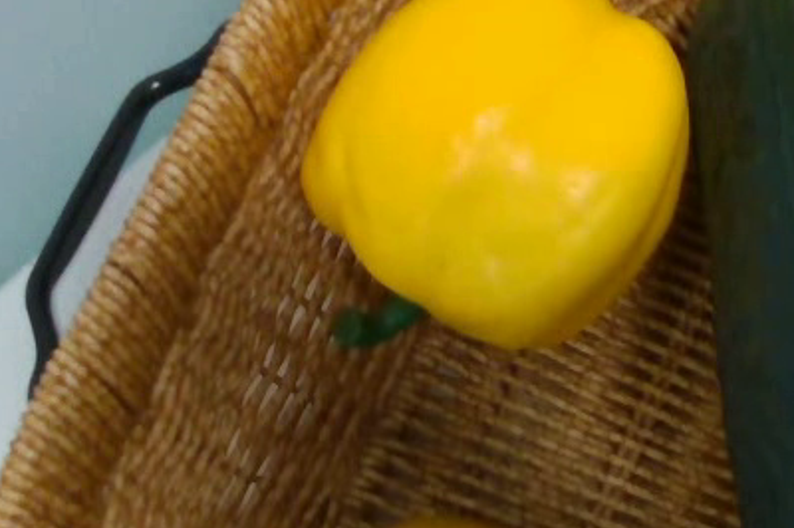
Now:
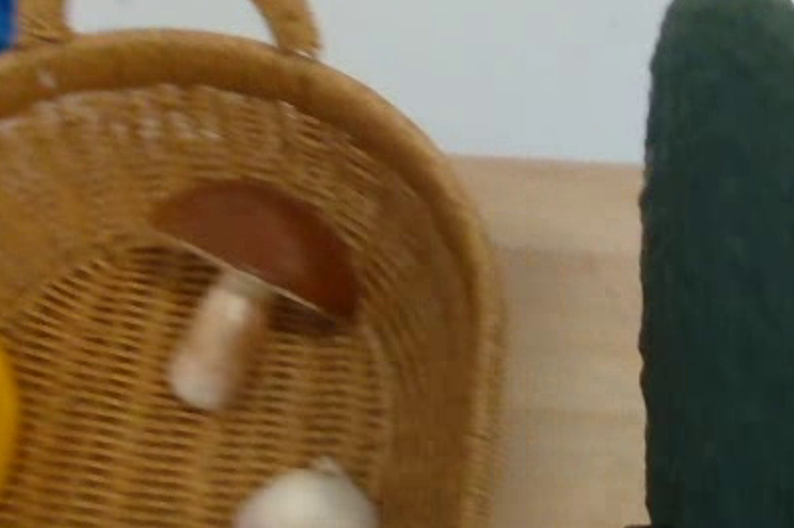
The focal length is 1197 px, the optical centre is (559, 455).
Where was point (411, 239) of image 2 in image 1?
out of view
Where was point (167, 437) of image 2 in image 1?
out of view
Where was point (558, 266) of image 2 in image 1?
out of view
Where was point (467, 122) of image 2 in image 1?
out of view
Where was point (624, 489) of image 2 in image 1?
out of view
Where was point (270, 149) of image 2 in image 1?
out of view
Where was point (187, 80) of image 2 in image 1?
out of view
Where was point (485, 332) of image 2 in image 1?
out of view
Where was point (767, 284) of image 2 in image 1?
out of view
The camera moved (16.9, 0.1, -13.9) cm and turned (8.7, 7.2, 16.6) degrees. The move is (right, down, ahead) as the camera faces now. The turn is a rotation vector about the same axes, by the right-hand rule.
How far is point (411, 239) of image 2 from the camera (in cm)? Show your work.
Same point in image 1: out of view, so can't triangulate
Depth by eye ≈ 45.9 cm
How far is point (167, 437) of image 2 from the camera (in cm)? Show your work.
Same point in image 1: out of view, so can't triangulate
Depth by eye ≈ 45.6 cm
